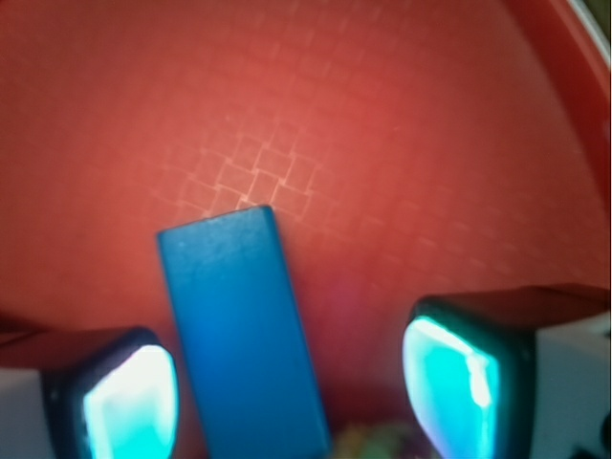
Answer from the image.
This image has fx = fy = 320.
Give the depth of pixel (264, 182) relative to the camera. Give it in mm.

about 88 millimeters

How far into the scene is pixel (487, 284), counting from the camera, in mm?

about 86 millimeters

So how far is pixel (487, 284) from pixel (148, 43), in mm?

about 121 millimeters

